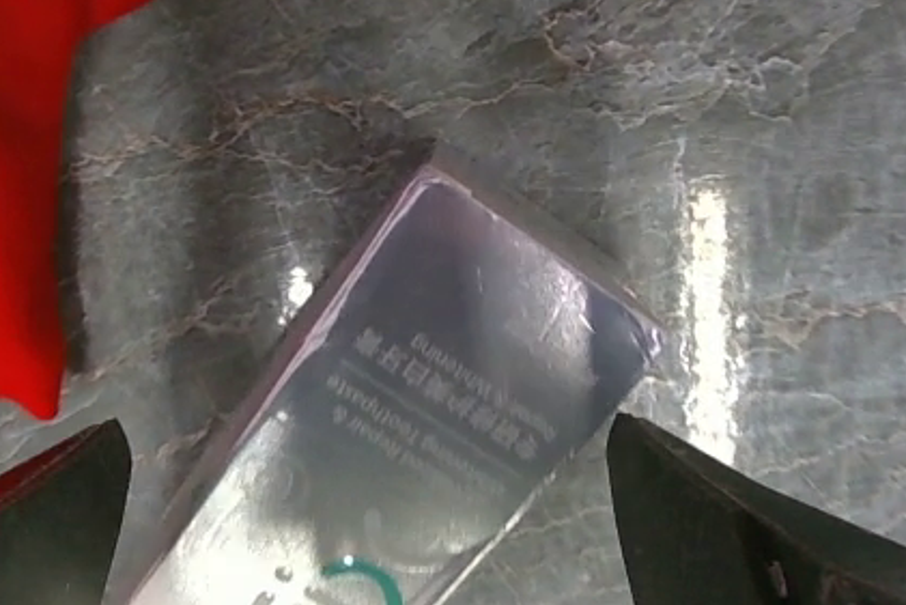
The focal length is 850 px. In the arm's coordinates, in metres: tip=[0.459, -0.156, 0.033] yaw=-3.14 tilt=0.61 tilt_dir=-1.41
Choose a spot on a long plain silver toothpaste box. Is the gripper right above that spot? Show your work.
Long plain silver toothpaste box: pixel (472, 345)
Where the gripper would land: (366, 442)
Error right in the image ≈ 0.018 m
Error up in the image ≈ 0.023 m
Image right, in the arm's axes = (cos(yaw), sin(yaw)) = (cos(-3.14), sin(-3.14)) = (-1.000, -0.002)
Image up, in the arm's axes = (-sin(yaw), cos(yaw)) = (0.002, -1.000)
Move = error right × image right + error up × image up = 0.018 × (-1.000, -0.002) + 0.023 × (0.002, -1.000) = (-0.018, -0.023) m
Goal = tip + move = (0.459, -0.156) + (-0.018, -0.023) = (0.441, -0.179) m
Length of the move = √((-0.018)² + (-0.023)²) = 0.029 m
Lined up (within 0.02 m)? 0.029 ≥ 0.02, so no
